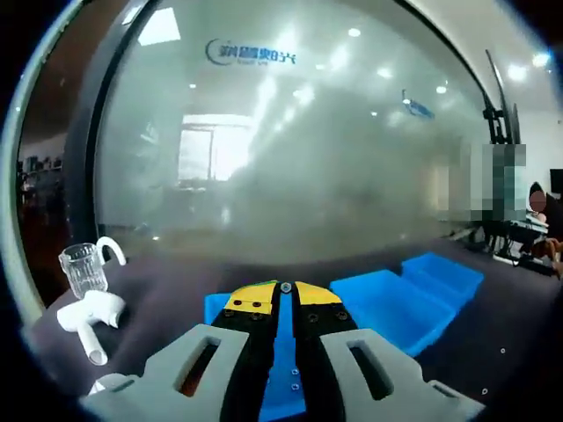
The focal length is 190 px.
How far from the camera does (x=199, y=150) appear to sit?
361 millimetres

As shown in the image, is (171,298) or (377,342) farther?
(171,298)

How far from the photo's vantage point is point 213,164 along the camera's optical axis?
0.37 metres

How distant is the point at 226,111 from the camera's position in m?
0.36

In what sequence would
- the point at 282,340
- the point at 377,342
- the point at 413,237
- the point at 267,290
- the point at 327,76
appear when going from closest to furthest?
the point at 377,342
the point at 267,290
the point at 282,340
the point at 327,76
the point at 413,237

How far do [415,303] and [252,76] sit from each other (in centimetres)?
54.6

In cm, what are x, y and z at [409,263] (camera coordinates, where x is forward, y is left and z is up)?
(29.8, -24.2, -12.0)

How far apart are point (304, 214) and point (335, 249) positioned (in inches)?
5.43

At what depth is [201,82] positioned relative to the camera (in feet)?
1.09

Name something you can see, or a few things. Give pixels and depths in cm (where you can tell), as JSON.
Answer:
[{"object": "frosted glass wall", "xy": [281, 149]}, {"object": "white plastic fitting", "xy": [89, 315]}, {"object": "clear glass cup", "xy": [84, 270]}, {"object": "dark bench", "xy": [176, 294], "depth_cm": 24.7}]

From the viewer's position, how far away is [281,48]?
14.41 inches

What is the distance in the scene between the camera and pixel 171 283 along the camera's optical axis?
27.6cm

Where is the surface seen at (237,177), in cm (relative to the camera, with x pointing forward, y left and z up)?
(39.1, 10.6, 5.5)

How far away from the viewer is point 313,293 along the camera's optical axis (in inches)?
3.59

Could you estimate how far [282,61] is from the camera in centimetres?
37.4

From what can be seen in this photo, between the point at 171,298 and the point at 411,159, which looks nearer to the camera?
the point at 171,298

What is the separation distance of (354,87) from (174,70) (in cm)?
48.2

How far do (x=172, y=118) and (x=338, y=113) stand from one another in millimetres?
403
